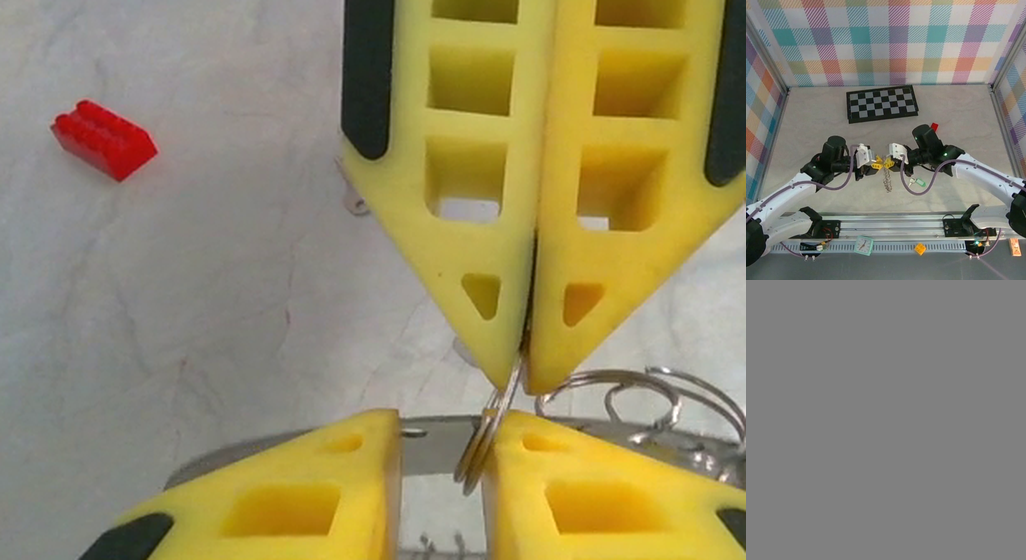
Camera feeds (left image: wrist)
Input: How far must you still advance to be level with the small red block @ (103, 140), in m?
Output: About 0.310 metres
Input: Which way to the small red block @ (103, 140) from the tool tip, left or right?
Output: Left
